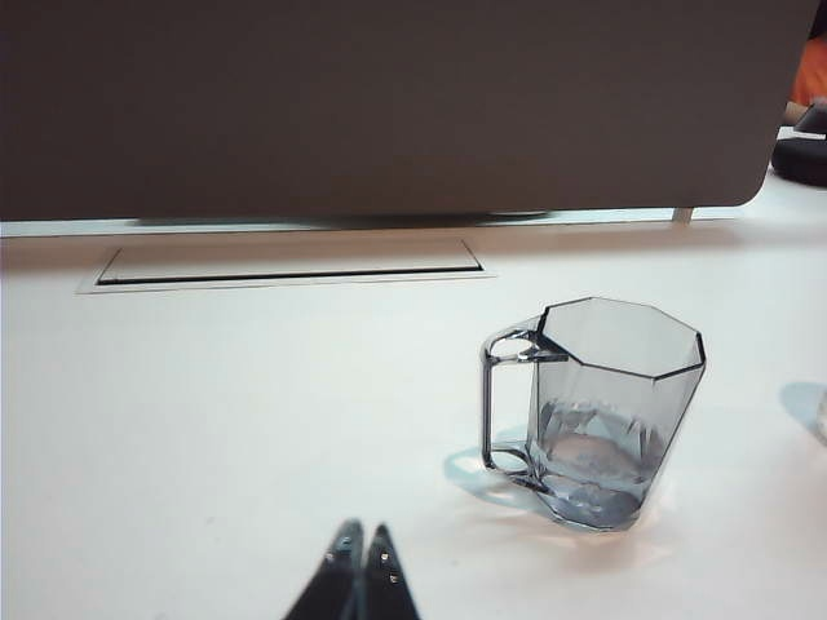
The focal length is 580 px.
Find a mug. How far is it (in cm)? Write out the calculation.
Position in the image: (596, 465)
Endpoints: (534, 489), (619, 301)
Size in pixels = sqrt((619 - 534)**2 + (489 - 301)**2) = 206 px
Real size ~ 11.1 cm
Distance = focal length * real size / size in pixels = 580 * 11.1 / 206 = 31.3 cm
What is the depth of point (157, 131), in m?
0.614
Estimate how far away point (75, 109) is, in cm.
59.1
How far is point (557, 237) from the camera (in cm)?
71.6
